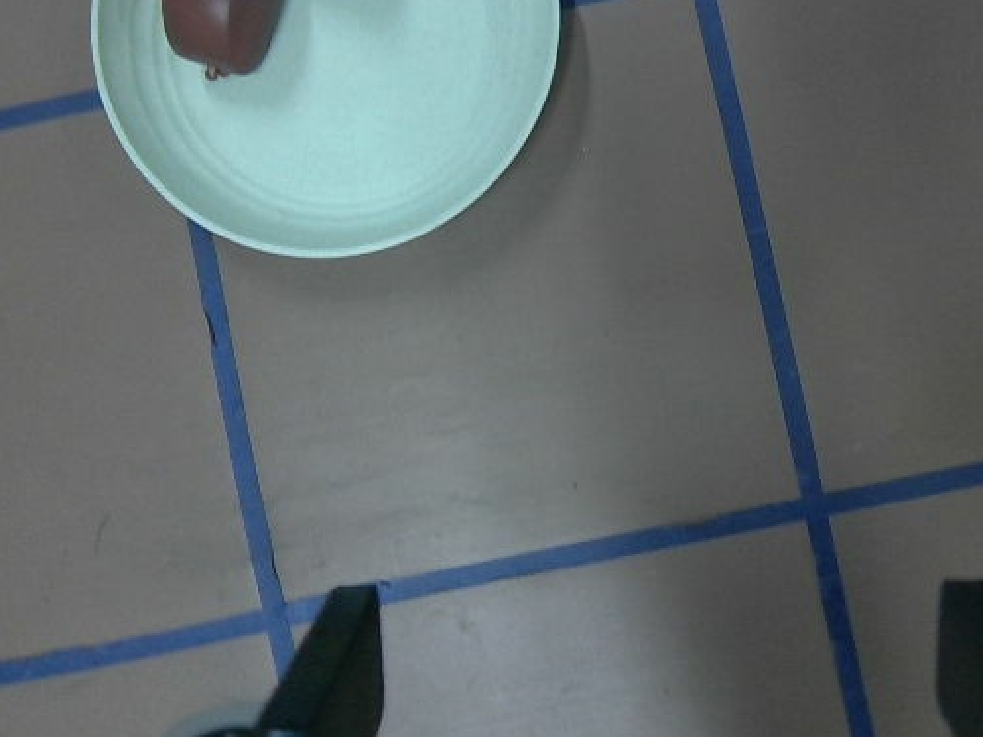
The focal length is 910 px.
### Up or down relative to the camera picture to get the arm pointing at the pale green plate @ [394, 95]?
up

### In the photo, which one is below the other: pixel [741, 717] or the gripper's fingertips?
pixel [741, 717]

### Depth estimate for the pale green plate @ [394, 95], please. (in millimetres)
403

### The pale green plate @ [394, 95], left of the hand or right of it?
left

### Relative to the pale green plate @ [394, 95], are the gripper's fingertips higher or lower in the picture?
lower

